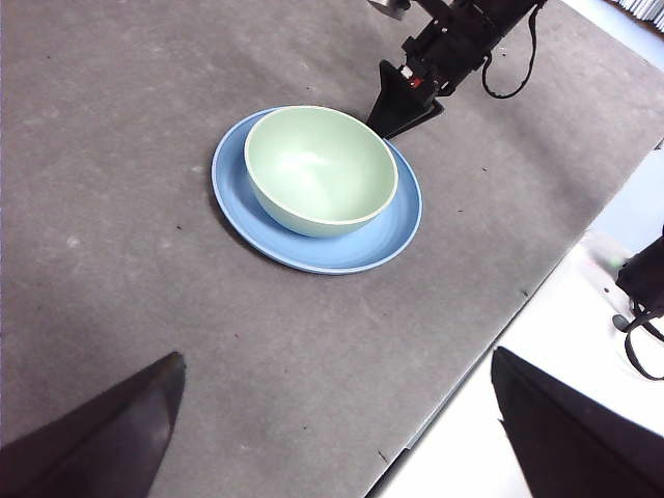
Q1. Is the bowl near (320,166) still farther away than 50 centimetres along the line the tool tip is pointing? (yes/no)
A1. No

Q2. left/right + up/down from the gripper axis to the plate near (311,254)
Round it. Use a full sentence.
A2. Move the gripper 3 centimetres to the left and 8 centimetres down.

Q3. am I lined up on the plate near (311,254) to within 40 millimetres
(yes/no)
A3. No

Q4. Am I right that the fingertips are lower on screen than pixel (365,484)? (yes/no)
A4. No.

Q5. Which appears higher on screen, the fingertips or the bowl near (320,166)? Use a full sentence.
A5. In the camera image, the bowl near (320,166) appears higher than the fingertips.

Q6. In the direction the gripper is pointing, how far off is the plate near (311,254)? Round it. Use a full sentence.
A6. The approach depth from the fingertips to the plate near (311,254) is about 28 centimetres.

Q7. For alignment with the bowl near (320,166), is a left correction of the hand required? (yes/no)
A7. Yes

